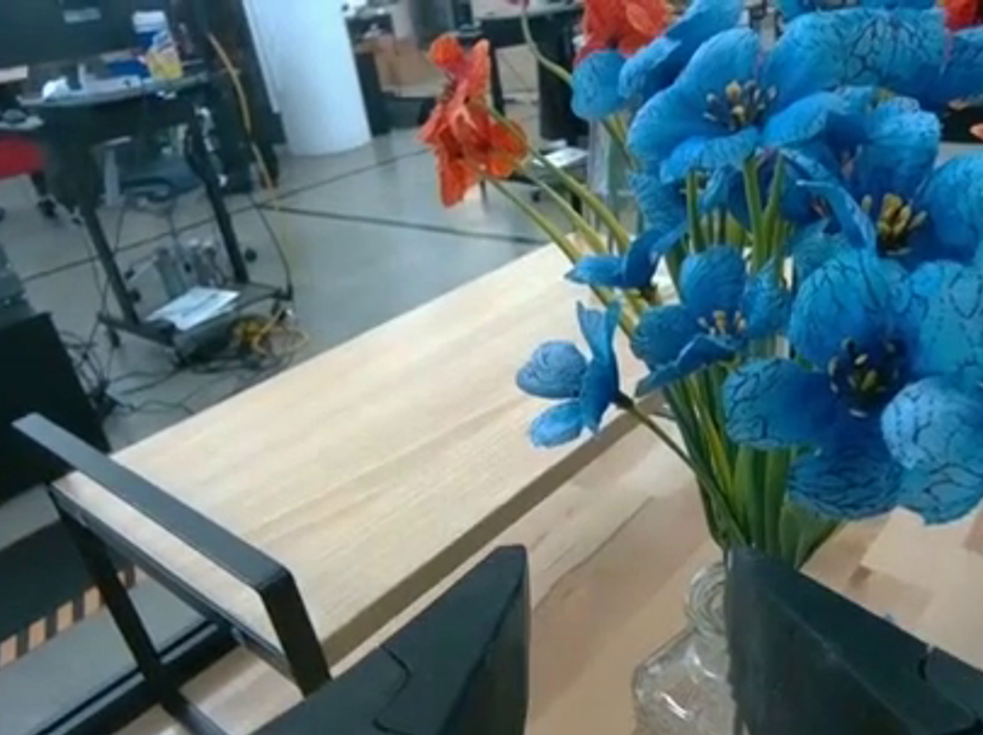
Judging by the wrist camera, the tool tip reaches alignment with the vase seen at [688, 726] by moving down.
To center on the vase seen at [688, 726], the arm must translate right.
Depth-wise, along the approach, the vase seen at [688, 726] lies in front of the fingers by 13 cm.
